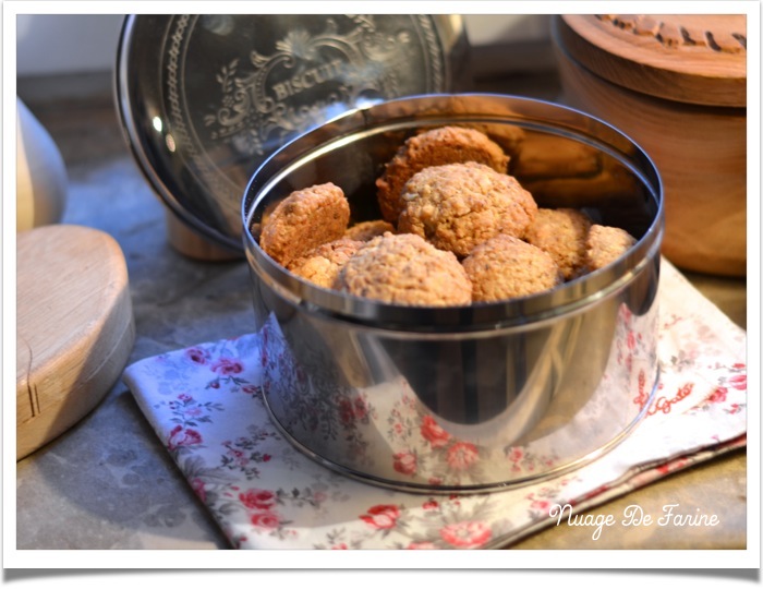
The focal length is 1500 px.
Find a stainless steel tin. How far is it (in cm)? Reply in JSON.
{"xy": [471, 352], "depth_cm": 62.2}
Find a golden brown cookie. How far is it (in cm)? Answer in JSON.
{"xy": [464, 206], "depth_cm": 70.4}
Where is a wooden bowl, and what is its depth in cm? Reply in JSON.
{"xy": [673, 118], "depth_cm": 76.1}
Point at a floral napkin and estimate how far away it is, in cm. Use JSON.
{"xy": [394, 518], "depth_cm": 65.4}
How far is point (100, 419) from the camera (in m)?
0.74
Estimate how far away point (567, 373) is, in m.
0.65
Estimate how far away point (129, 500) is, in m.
0.69
